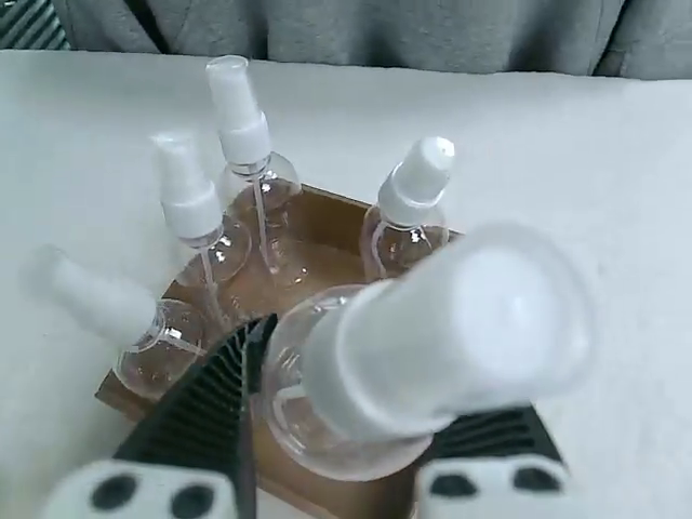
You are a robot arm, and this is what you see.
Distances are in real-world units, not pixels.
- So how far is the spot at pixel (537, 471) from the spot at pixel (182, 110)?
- Going straight from the spot at pixel (537, 471) to the spot at pixel (182, 110) covers 405 mm.
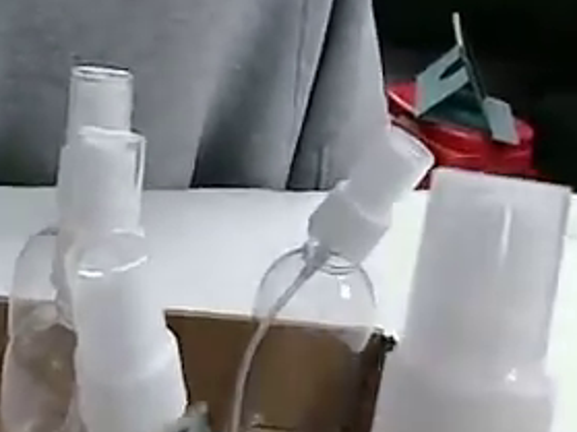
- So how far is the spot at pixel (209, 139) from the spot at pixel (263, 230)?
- Going straight from the spot at pixel (209, 139) to the spot at pixel (263, 230) covers 65 mm.
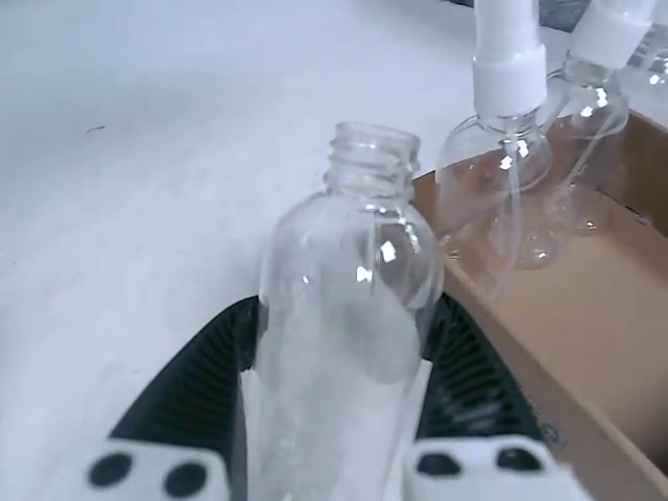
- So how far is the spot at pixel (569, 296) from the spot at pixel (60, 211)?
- Going straight from the spot at pixel (569, 296) to the spot at pixel (60, 211) covers 292 mm.
